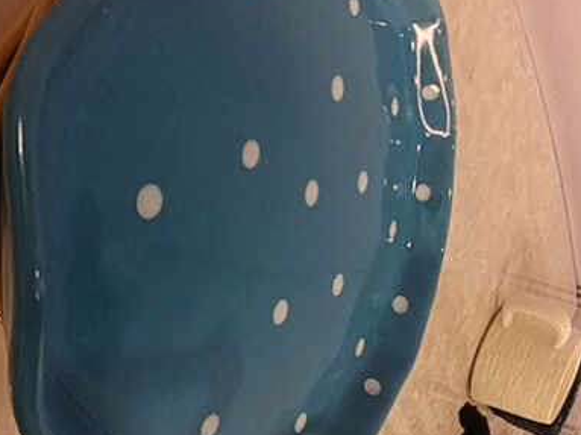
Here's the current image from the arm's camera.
* **camera-to-spot at pixel (393, 379) distance (millimeters):** 205
* **camera depth of the spot at pixel (548, 258) (millimeters):** 588
* **farther item, the spot at pixel (29, 231) vs the spot at pixel (430, 43):** spot at pixel (430, 43)
* **the spot at pixel (270, 102) vs the spot at pixel (187, 150) nearer:** spot at pixel (187, 150)
* **the spot at pixel (288, 267) distance to camera (millimeters):** 151
